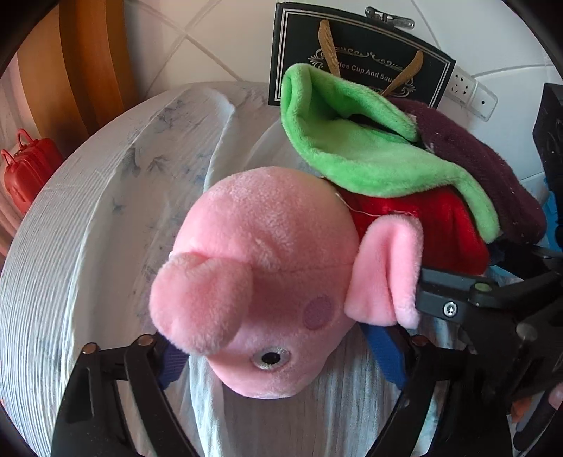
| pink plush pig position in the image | <267, 274> |
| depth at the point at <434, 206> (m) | 0.082 |
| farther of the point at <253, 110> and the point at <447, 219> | point at <253, 110> |
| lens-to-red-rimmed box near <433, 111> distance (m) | Not in the image. |
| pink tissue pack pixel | No pink tissue pack visible. |
